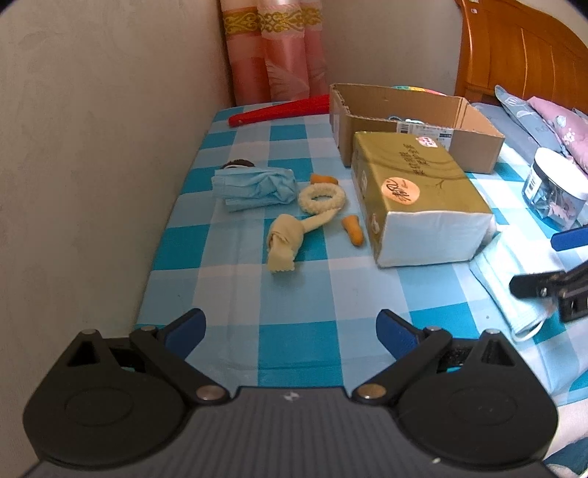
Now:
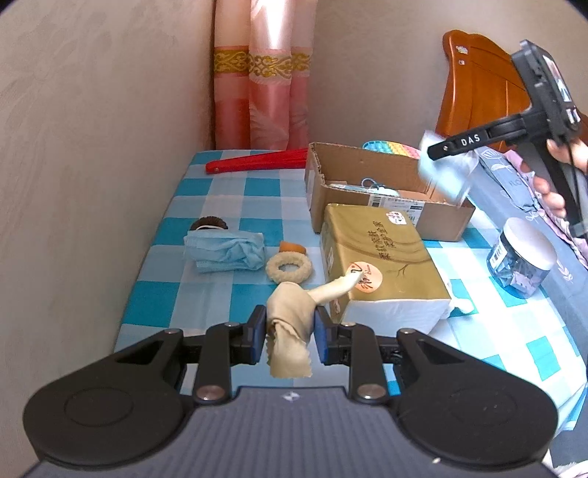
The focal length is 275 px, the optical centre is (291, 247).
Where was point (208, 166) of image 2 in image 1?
[231, 119]
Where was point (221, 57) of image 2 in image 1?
[230, 20]
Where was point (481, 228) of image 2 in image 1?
[512, 163]
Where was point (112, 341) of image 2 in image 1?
[141, 288]
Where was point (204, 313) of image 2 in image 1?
[237, 249]
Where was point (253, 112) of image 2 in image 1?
[270, 69]
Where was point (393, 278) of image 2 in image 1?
[431, 191]
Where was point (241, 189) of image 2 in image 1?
[267, 136]
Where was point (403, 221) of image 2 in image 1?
[434, 145]
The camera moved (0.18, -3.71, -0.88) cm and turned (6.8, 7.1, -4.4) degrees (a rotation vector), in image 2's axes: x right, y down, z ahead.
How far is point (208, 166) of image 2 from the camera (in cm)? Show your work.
Match in image 1: (231, 119)
Lens distortion: too large to triangulate
Depth ~ 45.1 cm
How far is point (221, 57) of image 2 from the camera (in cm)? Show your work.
Match in image 1: (230, 20)
Lens distortion: too large to triangulate
Depth ~ 50.5 cm
